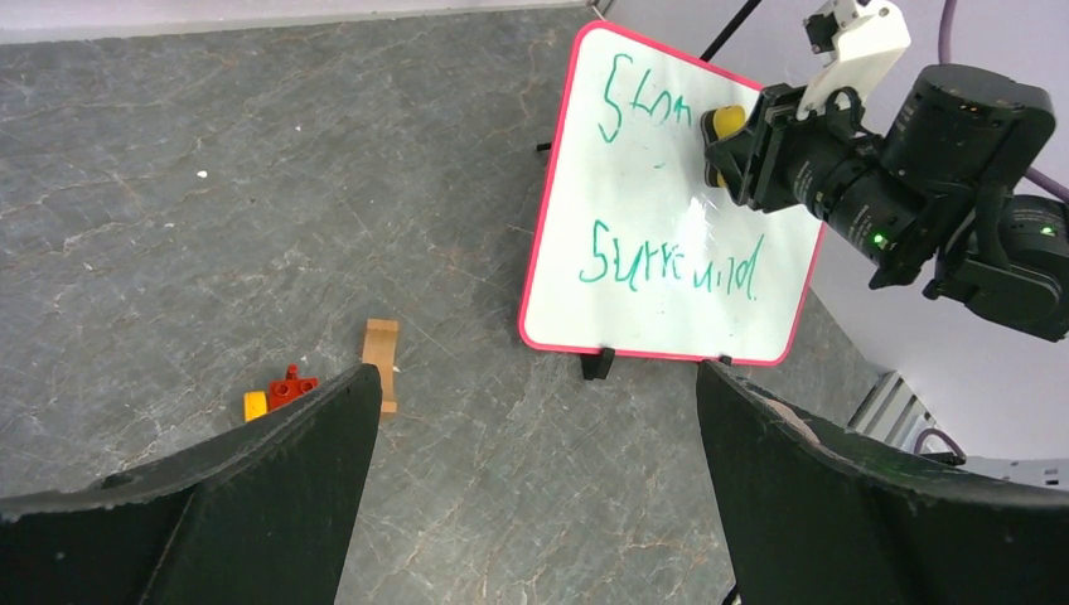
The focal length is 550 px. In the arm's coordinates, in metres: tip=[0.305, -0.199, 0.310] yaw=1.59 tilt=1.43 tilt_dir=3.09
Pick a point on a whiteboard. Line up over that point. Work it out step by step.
Whiteboard: pixel (670, 271)
Going straight down, the gripper lands at: (361, 527)
Gap right in the picture ≈ 0.237 m
Gap up in the picture ≈ 0.229 m
Picture right, in the arm's axes = (cos(yaw), sin(yaw)) = (cos(1.59), sin(1.59)) = (-0.019, 1.000)
Picture up, in the arm's axes = (-sin(yaw), cos(yaw)) = (-1.000, -0.019)
Move = gap right × picture right + gap up × picture up = 0.237 × (-0.019, 1.000) + 0.229 × (-1.000, -0.019) = (-0.234, 0.233) m
Target = tip + move = (0.305, -0.199) + (-0.234, 0.233) = (0.071, 0.034) m
Length of the move = √((-0.234)² + 0.233²) = 0.330 m
Lined up before the move (within 0.02 m)? 0.330 ≥ 0.02, so no
